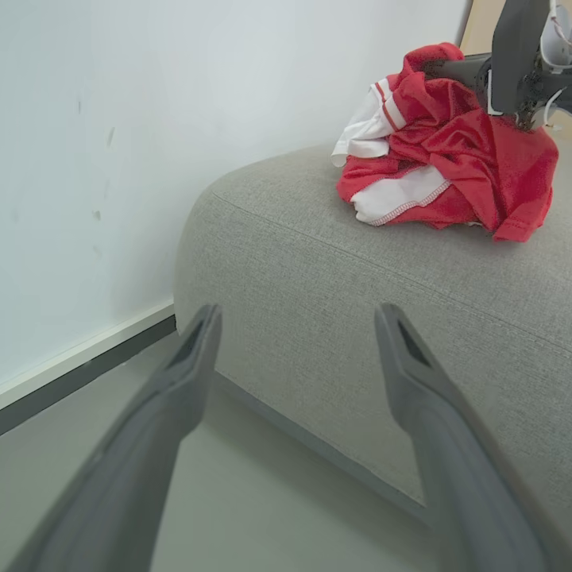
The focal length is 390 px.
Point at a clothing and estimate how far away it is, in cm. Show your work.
Pixel: (461, 160)
Edges: (367, 95), (522, 241)
Apparent size = √((522 - 367)² + (241 - 95)²) = 213 px
Physical size ≈ 20.4 cm
Depth = focal length × physical size / apparent size = 390 × 20.4 / 213 = 37.4 cm
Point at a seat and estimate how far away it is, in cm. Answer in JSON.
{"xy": [542, 301], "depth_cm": 32.2}
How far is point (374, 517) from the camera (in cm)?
49.0
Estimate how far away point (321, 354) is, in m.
0.391
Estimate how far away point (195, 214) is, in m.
0.441
